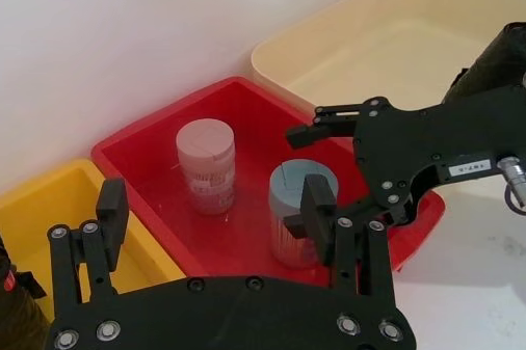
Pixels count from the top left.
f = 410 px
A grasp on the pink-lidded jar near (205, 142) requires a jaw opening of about 45 millimetres.
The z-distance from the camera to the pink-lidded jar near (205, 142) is 340 millimetres.
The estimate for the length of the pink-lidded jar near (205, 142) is 88 millimetres.
